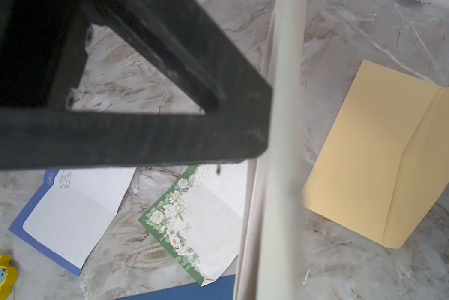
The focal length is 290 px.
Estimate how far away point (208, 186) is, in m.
0.376
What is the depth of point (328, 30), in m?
0.430
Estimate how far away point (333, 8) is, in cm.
44.0
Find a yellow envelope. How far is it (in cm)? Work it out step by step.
Location: (392, 154)
Edge pixels: (356, 232), (425, 81)
Apparent span = sqrt((425 - 356)^2 + (232 - 81)^2) = 166 px
Actual span ≈ 21.7 cm
Depth = focal length * actual span / apparent span = 290 * 21.7 / 166 = 37.9 cm
